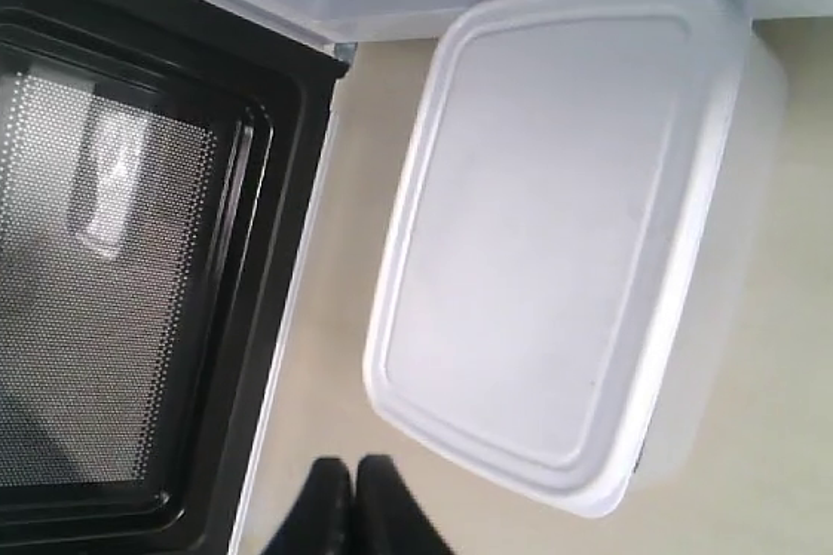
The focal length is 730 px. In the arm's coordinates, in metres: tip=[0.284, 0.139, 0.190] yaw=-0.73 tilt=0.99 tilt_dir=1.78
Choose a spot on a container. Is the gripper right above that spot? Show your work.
Container: at (551, 241)
Spot straight below the gripper: (815, 475)
Gap right in the picture ≈ -0.060 m
Gap up in the picture ≈ 0.082 m
Picture right, in the arm's axes = (cos(yaw), sin(yaw)) = (cos(-0.73), sin(-0.73)) = (0.745, -0.667)
Picture up, in the arm's axes = (-sin(yaw), cos(yaw)) = (0.667, 0.745)
Move = gap right × picture right + gap up × picture up = -0.060 × (0.745, -0.667) + 0.082 × (0.667, 0.745) = (0.010, 0.101) m
Target = tip + move = (0.284, 0.139) + (0.010, 0.101) = (0.294, 0.240) m
Distance to move = √(0.010² + 0.101²) = 0.101 m
Lined up (within 0.02 m)? 0.101 ≥ 0.02, so no
